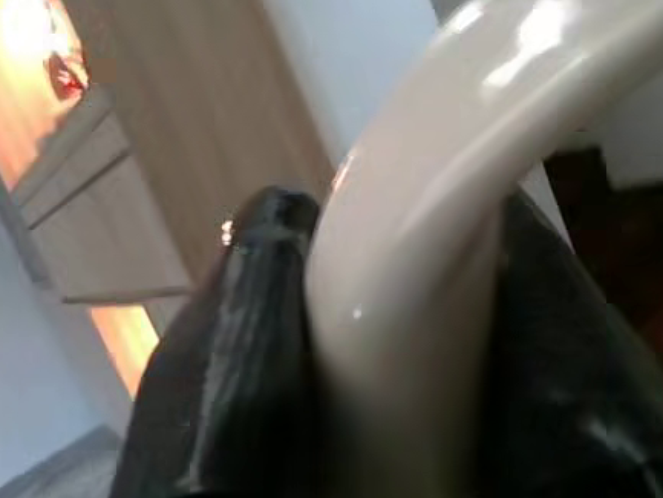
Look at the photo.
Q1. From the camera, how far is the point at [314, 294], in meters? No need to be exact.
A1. Around 0.06 m

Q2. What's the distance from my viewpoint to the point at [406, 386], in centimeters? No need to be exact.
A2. Around 6 cm

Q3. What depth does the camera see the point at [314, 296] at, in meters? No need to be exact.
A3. Around 0.06 m

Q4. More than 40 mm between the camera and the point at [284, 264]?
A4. Yes

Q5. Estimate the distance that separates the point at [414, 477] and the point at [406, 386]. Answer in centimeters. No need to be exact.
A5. Around 1 cm

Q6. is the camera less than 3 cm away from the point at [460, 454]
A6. No

